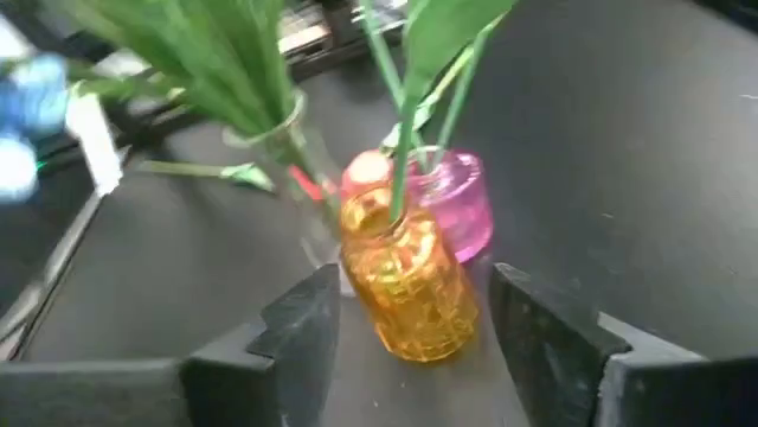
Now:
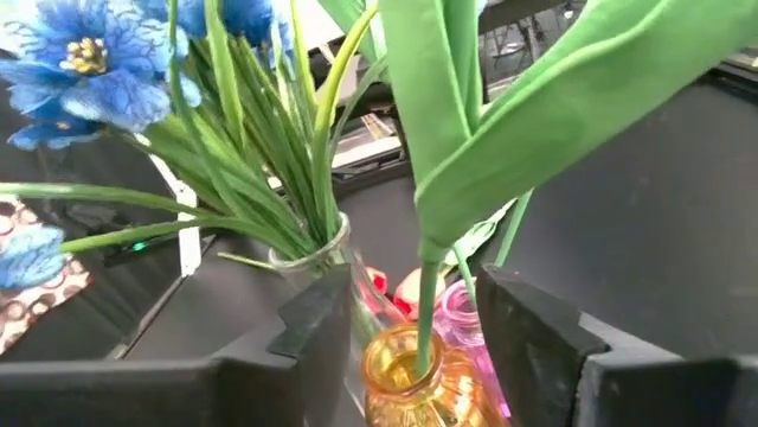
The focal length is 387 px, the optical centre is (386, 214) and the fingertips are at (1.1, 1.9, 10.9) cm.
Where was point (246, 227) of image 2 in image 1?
[206, 101]
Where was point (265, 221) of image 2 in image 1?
[224, 95]
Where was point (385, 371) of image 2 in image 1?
[358, 226]
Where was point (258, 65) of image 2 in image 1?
out of view
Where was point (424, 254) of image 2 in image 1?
[408, 90]
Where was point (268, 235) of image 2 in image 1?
[227, 110]
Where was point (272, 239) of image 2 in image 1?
[231, 114]
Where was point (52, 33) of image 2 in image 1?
out of view
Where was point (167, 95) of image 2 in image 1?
out of view
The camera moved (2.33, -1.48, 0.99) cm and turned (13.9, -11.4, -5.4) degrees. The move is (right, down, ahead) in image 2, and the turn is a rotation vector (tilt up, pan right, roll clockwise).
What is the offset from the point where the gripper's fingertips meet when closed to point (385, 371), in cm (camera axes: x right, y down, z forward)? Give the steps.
In image 1: (358, 226)
Lens distortion: small
With the camera's turn undone = (358, 226) rotated by (-13.9, 11.4, 5.4) degrees = (430, 324)
Disparity in y = 324 - 371 = -47 px
Pixels from centre = 324 - 214 = 110 px
Depth = (focal length · move down - pixels from centre · move ahead) / disparity = (387 · (-1.48) - 110 · 0.99) / (-47) = (-572.76 - 108.9) / (-47) = -681.66 / (-47) = 14.5 cm
Right of the camera = (x - centre x) · depth / focal length = (385 - 386) · 14.5 / 387 = 0.0 cm
Down from the camera = (y - centre y) · depth / focal length = (371 - 214) · 14.5 / 387 = 5.9 cm
Offset = (right, down, depth) - fingertips = (0.0, 5.9, 14.5) - (1.1, 1.9, 10.9) = (-1.1, 4.0, 3.6) cm
Between the fingers? no
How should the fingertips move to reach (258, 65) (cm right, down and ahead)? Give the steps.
In image 1: out of view, so can't triangulate
Estimated depth ≈ 15.2 cm
Right of the camera = (x - centre x) · depth / focal length = (258 - 386) · 15.2 / 387 = -5.0 cm
Down from the camera = (y - centre y) · depth / focal length = (65 - 214) · 15.2 / 387 = -5.9 cm
Offset = (right, down, depth) - fingertips = (-5.0, -5.9, 15.2) - (1.1, 1.9, 10.9) = (-6.1, -7.8, 4.3) cm
Between the fingers? no
